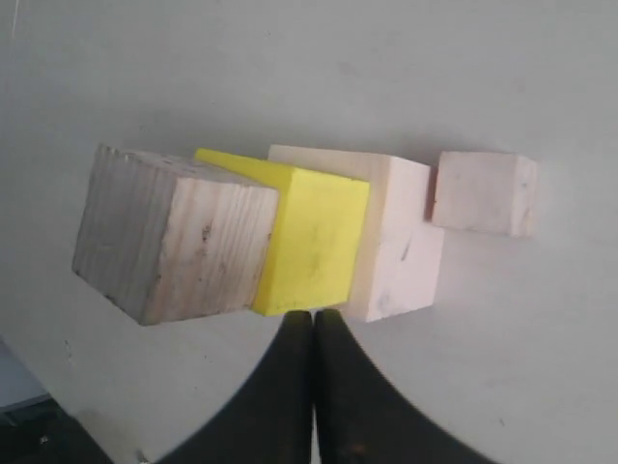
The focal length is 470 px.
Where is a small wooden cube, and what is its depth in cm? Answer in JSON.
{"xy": [177, 229], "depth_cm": 15.1}
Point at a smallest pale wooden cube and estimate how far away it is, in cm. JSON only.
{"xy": [486, 190], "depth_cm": 23.2}
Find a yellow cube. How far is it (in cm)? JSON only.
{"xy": [307, 273], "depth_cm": 20.0}
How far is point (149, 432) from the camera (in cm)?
46.5
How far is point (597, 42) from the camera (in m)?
0.242
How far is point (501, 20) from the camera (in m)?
0.272
